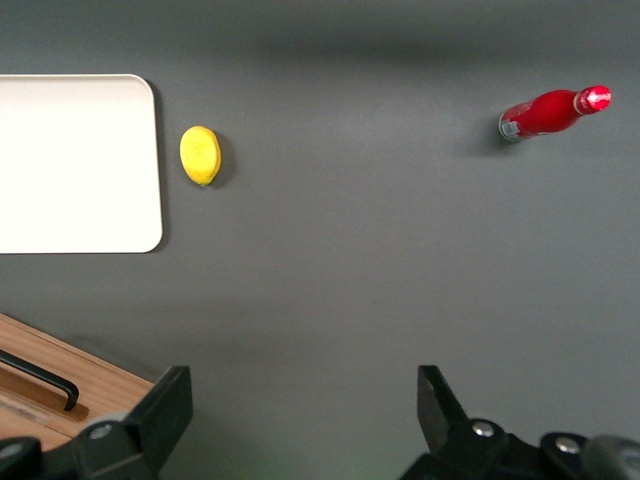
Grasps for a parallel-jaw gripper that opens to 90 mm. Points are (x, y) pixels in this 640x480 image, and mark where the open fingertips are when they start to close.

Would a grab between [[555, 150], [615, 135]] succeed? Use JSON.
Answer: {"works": false, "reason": "misses"}

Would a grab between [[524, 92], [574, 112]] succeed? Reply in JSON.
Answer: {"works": false, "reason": "finger_hits_object"}

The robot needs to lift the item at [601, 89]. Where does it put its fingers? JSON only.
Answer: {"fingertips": [[558, 134], [597, 74]]}

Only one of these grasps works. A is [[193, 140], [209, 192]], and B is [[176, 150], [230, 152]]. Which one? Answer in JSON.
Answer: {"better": "B", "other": "finger_hits_object"}

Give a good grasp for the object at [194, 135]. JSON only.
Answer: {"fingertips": [[178, 158], [229, 149]]}

